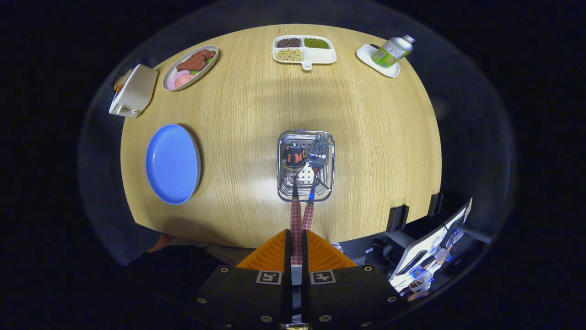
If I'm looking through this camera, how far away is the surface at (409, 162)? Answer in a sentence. Looking through the camera, the surface at (409, 162) is about 28.4 centimeters away.
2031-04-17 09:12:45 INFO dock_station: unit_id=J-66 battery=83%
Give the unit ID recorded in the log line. J-66
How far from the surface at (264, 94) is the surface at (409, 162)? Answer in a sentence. The straight-line distance between the surface at (409, 162) and the surface at (264, 94) is 36.9 centimeters.
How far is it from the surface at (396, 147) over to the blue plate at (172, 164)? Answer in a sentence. The blue plate at (172, 164) lies at a distance from the surface at (396, 147) of about 52.2 centimeters.
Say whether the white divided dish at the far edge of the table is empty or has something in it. It has something in it
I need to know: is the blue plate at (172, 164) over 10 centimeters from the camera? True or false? true
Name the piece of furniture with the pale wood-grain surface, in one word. Table
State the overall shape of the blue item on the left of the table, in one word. Round
